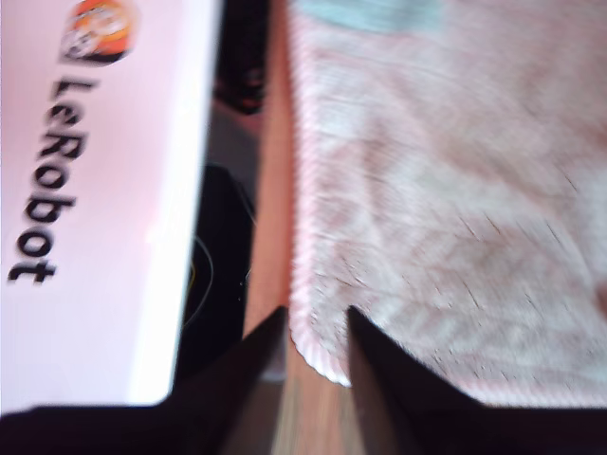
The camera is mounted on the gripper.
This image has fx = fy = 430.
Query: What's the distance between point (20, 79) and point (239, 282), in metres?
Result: 0.161 metres
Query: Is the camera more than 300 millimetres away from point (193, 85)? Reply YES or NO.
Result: NO
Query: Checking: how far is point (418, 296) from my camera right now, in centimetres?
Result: 23.1 centimetres
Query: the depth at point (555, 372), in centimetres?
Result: 23.1 centimetres
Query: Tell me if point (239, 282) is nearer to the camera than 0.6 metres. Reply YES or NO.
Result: YES
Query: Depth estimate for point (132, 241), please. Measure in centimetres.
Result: 21.8 centimetres
